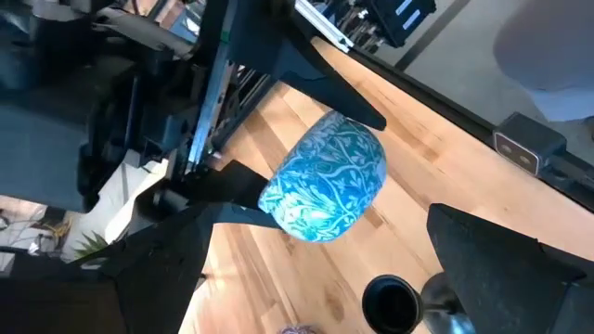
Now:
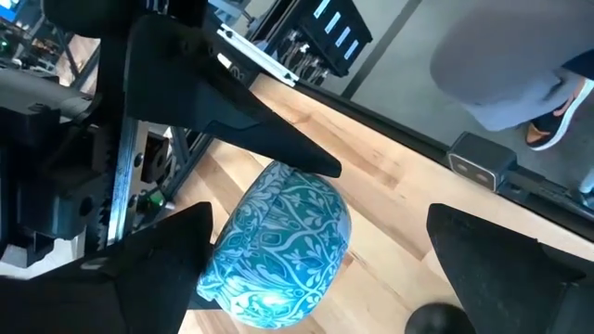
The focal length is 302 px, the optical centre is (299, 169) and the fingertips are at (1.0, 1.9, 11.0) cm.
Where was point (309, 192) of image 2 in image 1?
[357, 137]
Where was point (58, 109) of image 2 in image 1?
[173, 49]
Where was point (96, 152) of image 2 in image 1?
[194, 87]
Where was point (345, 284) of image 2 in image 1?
[372, 243]
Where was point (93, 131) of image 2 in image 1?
[194, 69]
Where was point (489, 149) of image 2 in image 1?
[537, 132]
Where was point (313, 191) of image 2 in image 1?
[361, 137]
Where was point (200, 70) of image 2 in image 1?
[284, 28]
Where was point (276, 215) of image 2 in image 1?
[330, 150]
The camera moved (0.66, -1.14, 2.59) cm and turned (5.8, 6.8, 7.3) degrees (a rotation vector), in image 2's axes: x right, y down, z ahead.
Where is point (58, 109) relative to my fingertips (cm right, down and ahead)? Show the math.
Same point in image 1: (173, 49)
Lens distortion: small
Corrected for the turn = (173, 49) rotated by (-5.8, -6.8, -7.3) degrees = (121, 96)
Shift in x = 121 - 58 = 63 px
Pixels from centre = 121 - 299 = -178 px
Depth = (focal length * move right - pixels from centre * move ahead) / shift = (302 * 0.66 - (-178) * 2.59) / 63 = (199.32 - (-461.02)) / 63 = 660.34 / 63 = 10.5 cm
Right of the camera = (x - centre x) * depth / focal length = (58 - 299) * 10.5 / 302 = -8.4 cm
Down from the camera = (y - centre y) * depth / focal length = (109 - 169) * 10.5 / 302 = -2.1 cm
From the fingertips = (right, down, depth) - fingertips = (-8.4, -2.1, 10.5) - (1.0, 1.9, 11.0) = (-9.4, -4.0, -0.5) cm
If I closed now, would that point be between the fingertips? no
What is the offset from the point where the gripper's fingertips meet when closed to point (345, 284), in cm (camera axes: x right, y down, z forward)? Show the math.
Same point in image 1: (372, 243)
Lens distortion: small
Corrected for the turn = (372, 243) rotated by (-5.8, -6.8, -7.3) degrees = (347, 266)
Shift in y = 266 - 284 = -18 px
Pixels from centre = 266 - 169 = 97 px
Depth = (focal length * move down - pixels from centre * move ahead) / shift = (302 * (-1.14) - 97 * 2.59) / (-18) = (-344.28 - 251.23) / (-18) = -595.51 / (-18) = 33.1 cm
Right of the camera = (x - centre x) * depth / focal length = (345 - 299) * 33.1 / 302 = 5.0 cm
Down from the camera = (y - centre y) * depth / focal length = (284 - 169) * 33.1 / 302 = 12.6 cm
From the fingertips = (right, down, depth) - fingertips = (5.0, 12.6, 33.1) - (1.0, 1.9, 11.0) = (4.0, 10.7, 22.1) cm
If I closed now, would that point be between the fingertips? no
